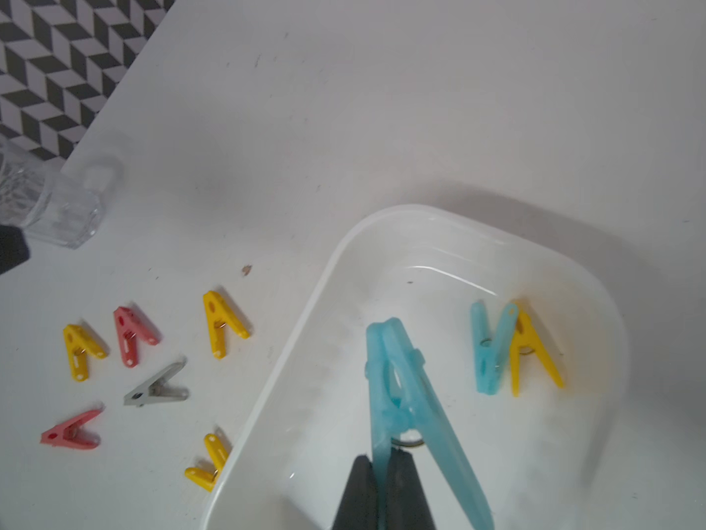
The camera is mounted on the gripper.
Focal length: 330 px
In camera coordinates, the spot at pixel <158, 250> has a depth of 31.0 cm.
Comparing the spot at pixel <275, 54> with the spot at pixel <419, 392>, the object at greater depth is the spot at pixel <275, 54>.
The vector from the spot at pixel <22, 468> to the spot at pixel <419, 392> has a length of 39.0 cm.
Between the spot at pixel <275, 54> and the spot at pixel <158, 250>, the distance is 22.0 cm.
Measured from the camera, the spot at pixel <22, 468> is 28.5 cm away.
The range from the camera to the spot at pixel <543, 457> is 19.6 cm.
